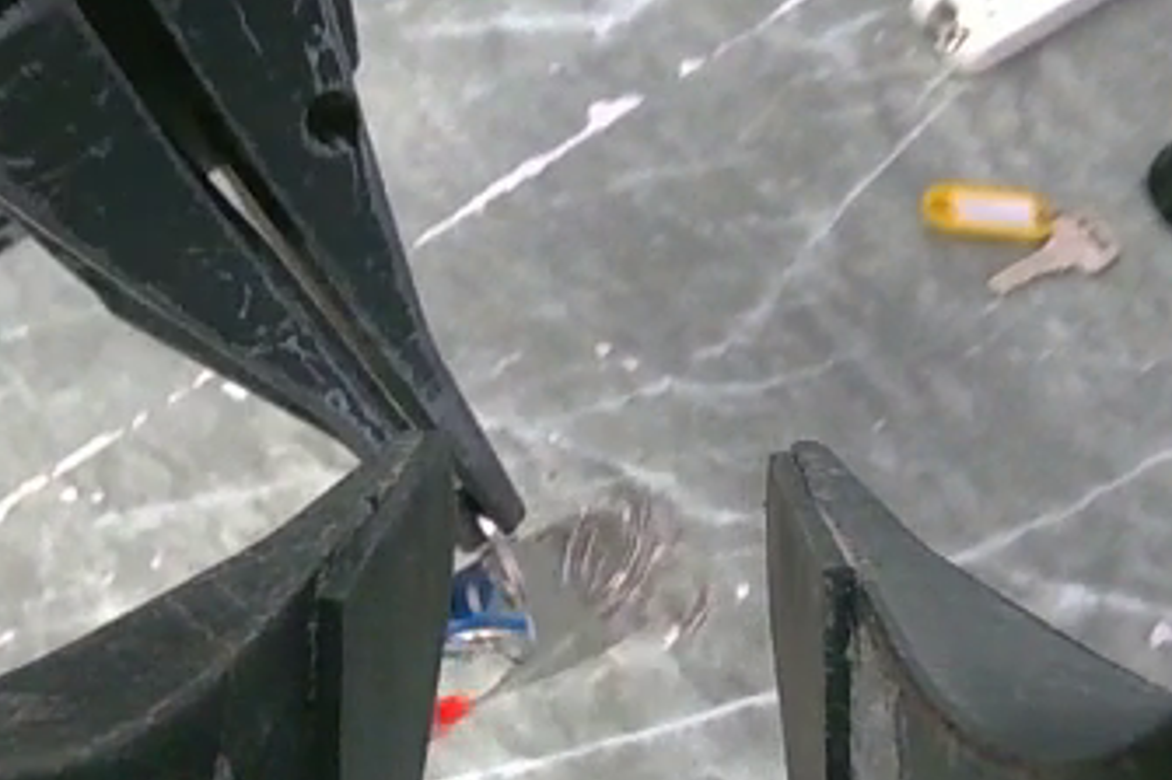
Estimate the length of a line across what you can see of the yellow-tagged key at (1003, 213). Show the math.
Actual size ≈ 4.6 cm
Endpoints: (924, 206), (1049, 217)
Size in the image = √((1049 - 924)² + (217 - 206)²) = 125 px
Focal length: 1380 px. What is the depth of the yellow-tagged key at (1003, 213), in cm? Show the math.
Depth = focal length × actual size / size in the image = 1380 × 4.6 / 125 = 50.8 cm
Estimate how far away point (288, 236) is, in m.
0.187
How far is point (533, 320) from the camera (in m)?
0.471
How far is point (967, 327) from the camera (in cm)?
48.8
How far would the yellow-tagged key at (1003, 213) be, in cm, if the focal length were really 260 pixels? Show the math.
Depth = focal length × actual size / size in the image = 260 × 4.6 / 125 = 9.6 cm
